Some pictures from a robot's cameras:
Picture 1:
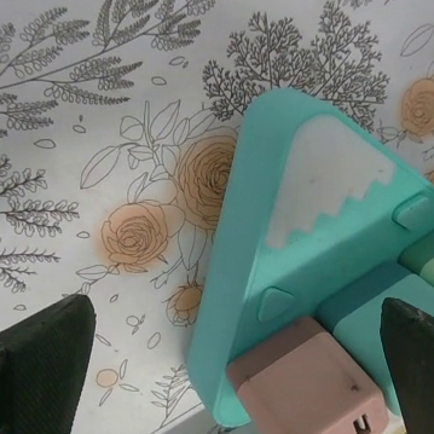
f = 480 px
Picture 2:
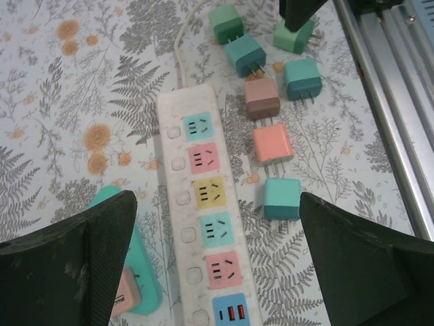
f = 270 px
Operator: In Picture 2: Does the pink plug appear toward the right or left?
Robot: left
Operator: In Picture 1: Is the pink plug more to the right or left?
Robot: right
